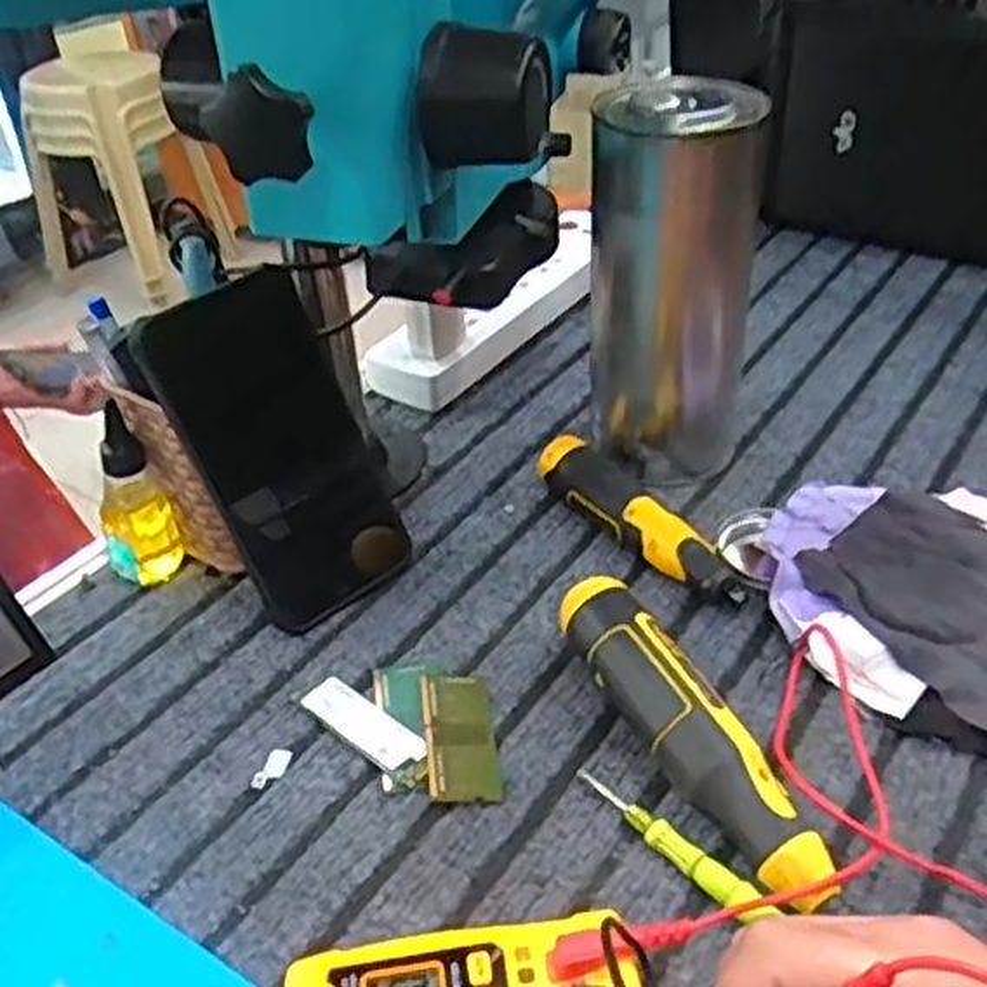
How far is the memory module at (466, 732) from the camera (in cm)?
43.9
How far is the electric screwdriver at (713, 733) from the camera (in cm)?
41.2
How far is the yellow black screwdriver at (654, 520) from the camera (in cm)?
53.5
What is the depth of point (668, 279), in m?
0.494
